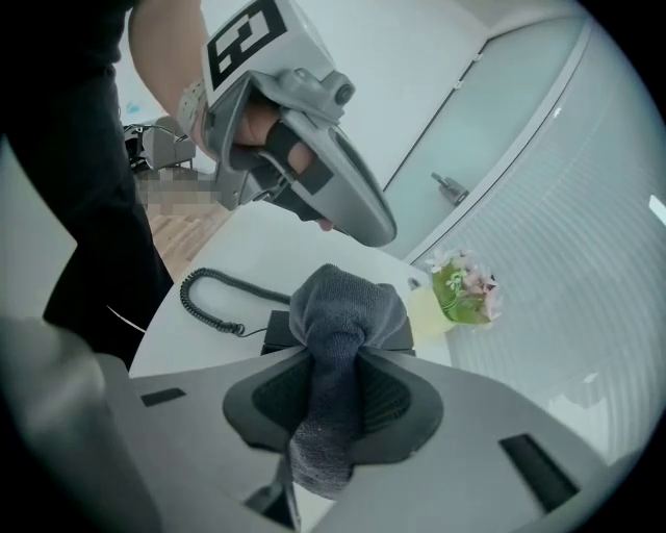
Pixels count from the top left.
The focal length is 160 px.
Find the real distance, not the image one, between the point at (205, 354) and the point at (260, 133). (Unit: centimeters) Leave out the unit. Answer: 23.6
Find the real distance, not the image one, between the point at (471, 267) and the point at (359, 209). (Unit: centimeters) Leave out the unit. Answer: 33.5
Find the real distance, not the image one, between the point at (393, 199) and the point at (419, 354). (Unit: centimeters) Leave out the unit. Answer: 104.6
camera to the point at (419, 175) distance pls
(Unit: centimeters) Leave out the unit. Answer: 79.3
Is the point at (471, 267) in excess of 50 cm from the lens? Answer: no
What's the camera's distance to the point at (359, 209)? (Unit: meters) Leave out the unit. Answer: 0.090
